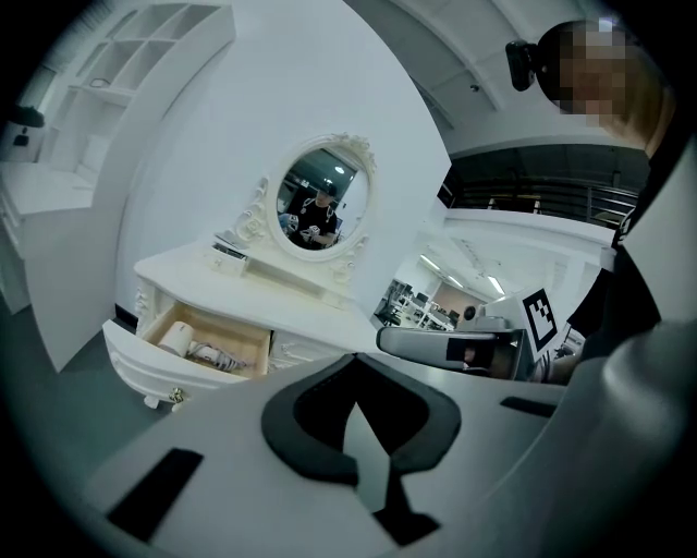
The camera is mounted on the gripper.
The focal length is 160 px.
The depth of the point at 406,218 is 99 centimetres.
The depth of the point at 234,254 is 58 centimetres.
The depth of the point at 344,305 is 88 centimetres.
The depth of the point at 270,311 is 52 centimetres.
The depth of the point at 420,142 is 84 centimetres.
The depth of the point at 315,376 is 8 centimetres.
